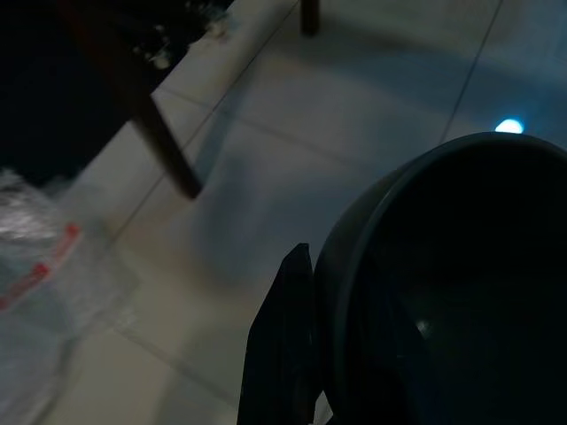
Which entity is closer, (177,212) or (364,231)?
(364,231)

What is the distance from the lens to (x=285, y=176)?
0.84 meters

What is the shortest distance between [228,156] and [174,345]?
0.43m

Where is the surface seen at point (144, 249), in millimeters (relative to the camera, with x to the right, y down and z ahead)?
(-303, 88, 796)

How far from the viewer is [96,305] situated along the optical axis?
0.73 meters

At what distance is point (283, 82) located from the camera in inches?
36.39

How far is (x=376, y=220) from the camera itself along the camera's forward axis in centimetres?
7.3

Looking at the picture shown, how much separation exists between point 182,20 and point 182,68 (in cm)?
14.4

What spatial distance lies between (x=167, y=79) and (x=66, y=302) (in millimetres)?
597

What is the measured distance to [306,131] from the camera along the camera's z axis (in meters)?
0.87

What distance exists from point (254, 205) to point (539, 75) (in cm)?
76.2

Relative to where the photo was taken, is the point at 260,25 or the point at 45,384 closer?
the point at 45,384

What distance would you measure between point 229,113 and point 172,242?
0.35 metres

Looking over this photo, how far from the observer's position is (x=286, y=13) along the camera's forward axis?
1011 mm

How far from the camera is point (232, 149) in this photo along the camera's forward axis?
0.87 m

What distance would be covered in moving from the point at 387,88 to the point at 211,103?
1.452 feet

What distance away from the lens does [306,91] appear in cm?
91.0

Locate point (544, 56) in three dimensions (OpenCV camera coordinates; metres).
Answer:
(0.649, -0.380, 0.904)

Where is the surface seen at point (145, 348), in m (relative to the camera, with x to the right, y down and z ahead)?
(-0.267, 0.272, 0.707)

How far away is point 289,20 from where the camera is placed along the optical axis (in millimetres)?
1001

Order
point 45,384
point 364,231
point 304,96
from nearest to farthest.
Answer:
point 364,231
point 45,384
point 304,96

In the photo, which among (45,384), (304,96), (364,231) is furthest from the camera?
(304,96)
